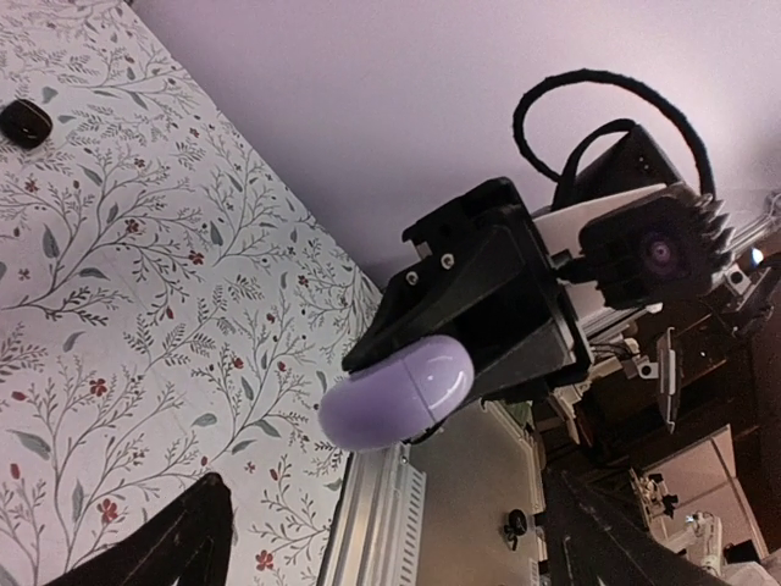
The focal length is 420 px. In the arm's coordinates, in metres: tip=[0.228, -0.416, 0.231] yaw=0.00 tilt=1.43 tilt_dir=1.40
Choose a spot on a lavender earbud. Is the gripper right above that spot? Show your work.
Lavender earbud: at (388, 402)
Going straight down, the gripper lands at: (107, 553)
Offset right in the image: about -0.010 m (as if seen from straight overhead; perspective puts the point's pixel right of the landing spot)
Offset up in the image: about 0.021 m
Image right, in the arm's axes = (cos(yaw), sin(yaw)) = (cos(0.00), sin(0.00)) = (1.000, 0.000)
Image up, in the arm's axes = (-sin(yaw), cos(yaw)) = (0.000, 1.000)
Move = offset right * image right + offset up * image up = -0.010 * (1.000, 0.000) + 0.021 * (0.000, 1.000) = (-0.010, 0.021) m
New position = tip + move = (0.228, -0.416) + (-0.010, 0.021) = (0.218, -0.395) m
Distance to move = sqrt((-0.010)^2 + 0.021^2) = 0.023 m
Lined up (within 0.02 m)? 0.023 >= 0.02, so no
